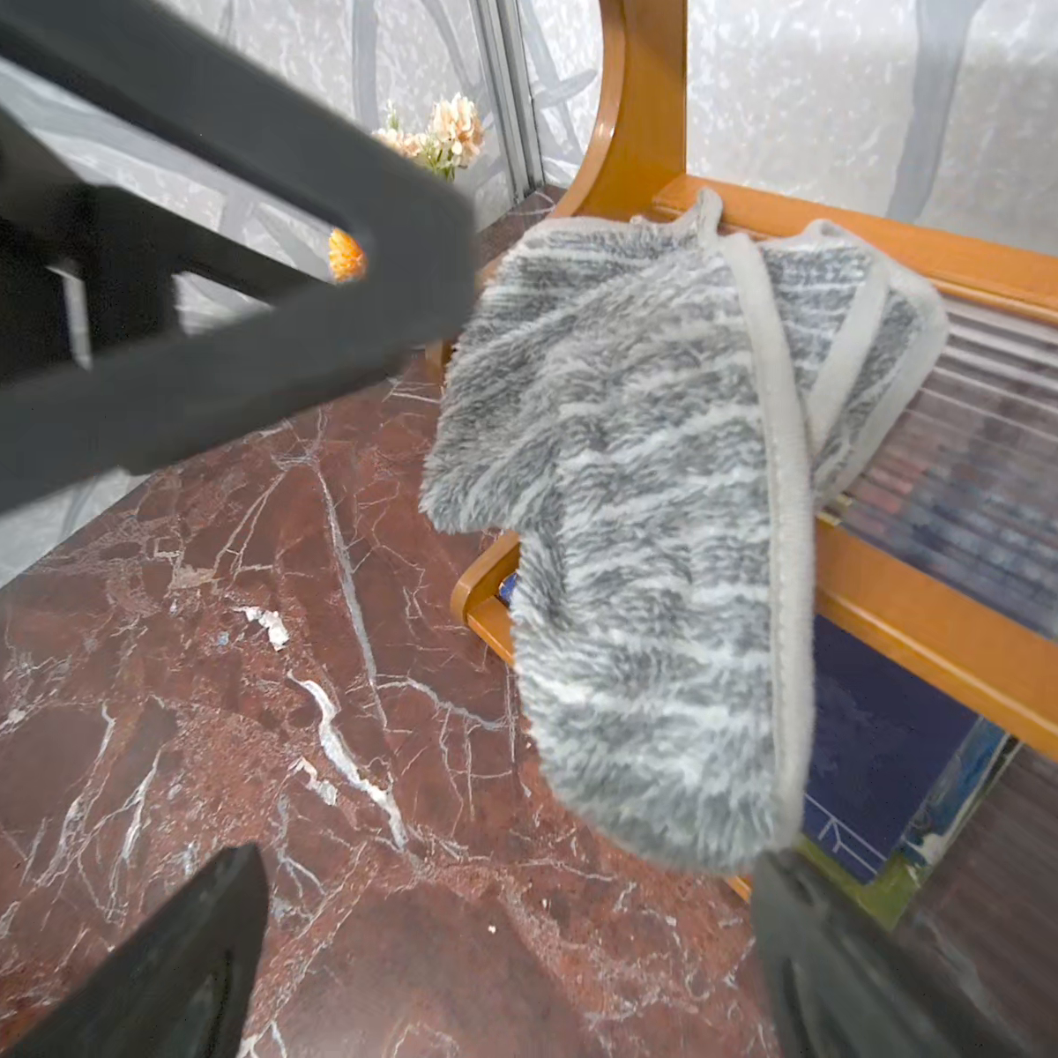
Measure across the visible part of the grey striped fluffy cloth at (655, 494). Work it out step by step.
Actual size ≈ 14.2 cm
Edges: (563, 802), (733, 234)
Size in pixels = √((733 - 563)² + (802 - 234)²) = 593 px
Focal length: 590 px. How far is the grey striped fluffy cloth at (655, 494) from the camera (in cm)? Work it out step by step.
Depth = focal length · actual size / size in pixels = 590 · 14.2 / 593 = 14.1 cm
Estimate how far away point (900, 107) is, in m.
0.394
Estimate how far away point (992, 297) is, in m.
0.188
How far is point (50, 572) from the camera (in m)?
0.467
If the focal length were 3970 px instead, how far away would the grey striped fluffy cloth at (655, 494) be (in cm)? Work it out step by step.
Depth = focal length · actual size / size in pixels = 3970 · 14.2 / 593 = 95.1 cm
